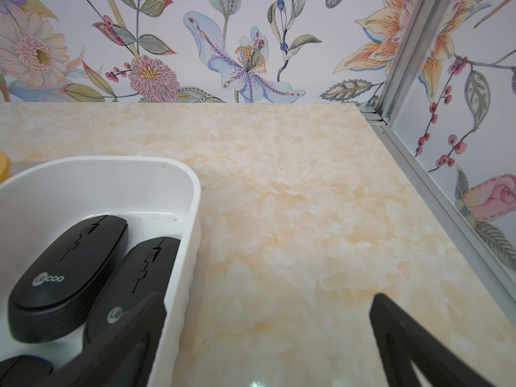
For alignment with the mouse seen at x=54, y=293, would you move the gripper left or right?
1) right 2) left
2) left

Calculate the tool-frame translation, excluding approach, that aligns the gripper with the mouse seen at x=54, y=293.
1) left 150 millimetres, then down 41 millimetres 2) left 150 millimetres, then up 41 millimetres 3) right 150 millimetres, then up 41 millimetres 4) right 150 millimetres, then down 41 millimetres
1) left 150 millimetres, then down 41 millimetres

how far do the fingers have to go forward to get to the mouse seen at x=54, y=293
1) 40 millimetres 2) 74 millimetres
1) 40 millimetres

